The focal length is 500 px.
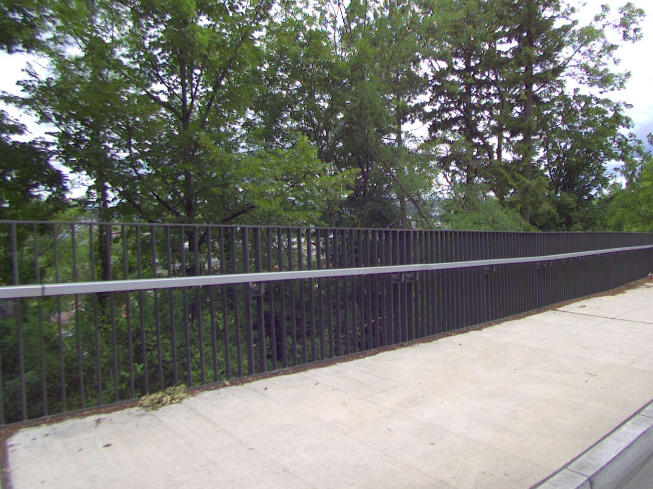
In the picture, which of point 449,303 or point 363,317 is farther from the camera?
point 363,317

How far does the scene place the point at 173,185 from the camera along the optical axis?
10066mm

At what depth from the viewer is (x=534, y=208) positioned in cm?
1831

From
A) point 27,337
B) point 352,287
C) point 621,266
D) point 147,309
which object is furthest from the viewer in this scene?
point 27,337

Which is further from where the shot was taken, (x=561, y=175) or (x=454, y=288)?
(x=561, y=175)

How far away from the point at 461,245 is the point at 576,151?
45.6ft

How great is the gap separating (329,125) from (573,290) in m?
7.75

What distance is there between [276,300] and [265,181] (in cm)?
855

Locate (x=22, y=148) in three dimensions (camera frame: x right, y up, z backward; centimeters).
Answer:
(-594, 180, -984)

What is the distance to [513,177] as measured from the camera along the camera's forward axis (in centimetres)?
1629

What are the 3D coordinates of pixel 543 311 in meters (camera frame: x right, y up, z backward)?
(3.55, -1.05, -8.02)

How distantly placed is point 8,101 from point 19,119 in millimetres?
4148

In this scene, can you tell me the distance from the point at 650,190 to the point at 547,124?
19.7m

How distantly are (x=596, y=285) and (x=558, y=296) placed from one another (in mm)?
2616

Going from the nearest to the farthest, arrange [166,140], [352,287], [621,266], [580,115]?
[352,287]
[166,140]
[621,266]
[580,115]

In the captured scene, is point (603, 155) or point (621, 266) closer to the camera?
point (621, 266)

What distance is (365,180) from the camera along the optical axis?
1674 centimetres

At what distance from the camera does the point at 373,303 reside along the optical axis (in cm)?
1835

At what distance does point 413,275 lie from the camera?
5.77 m

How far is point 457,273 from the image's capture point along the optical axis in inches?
257

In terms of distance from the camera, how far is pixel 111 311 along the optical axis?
7.16 metres

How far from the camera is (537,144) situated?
15.7 m

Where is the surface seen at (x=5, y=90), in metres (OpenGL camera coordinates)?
(-5.43, 2.53, -8.51)
